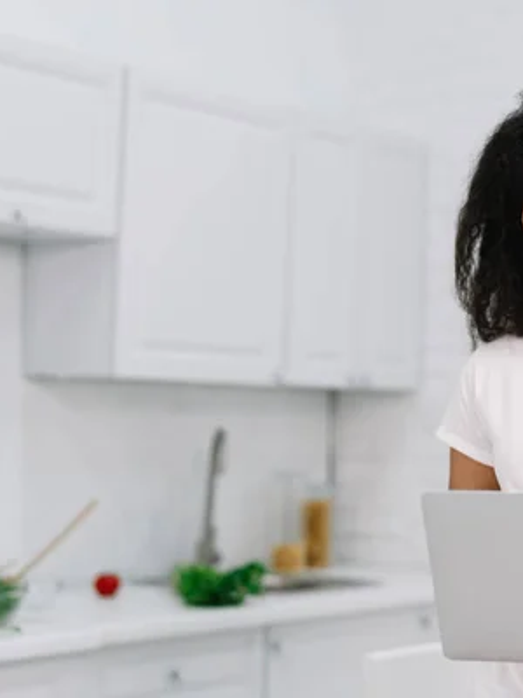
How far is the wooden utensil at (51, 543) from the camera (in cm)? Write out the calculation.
Edge pixels: (13, 581), (97, 500)
Physical size ≈ 28.4 cm
Size in pixels = √((97 - 13)² + (581 - 500)²) = 117 px
Focal length ≈ 1530 px
Distance = focal length · physical size / size in pixels = 1530 · 28.4 / 117 = 371.4 cm
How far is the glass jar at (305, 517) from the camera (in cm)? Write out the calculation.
Edge pixels: (297, 473), (292, 573)
Physical size ≈ 29.0 cm
Size in pixels = √((297 - 292)² + (573 - 473)²) = 100 px
Distance = focal length · physical size / size in pixels = 1530 · 29.0 / 100 = 443.7 cm
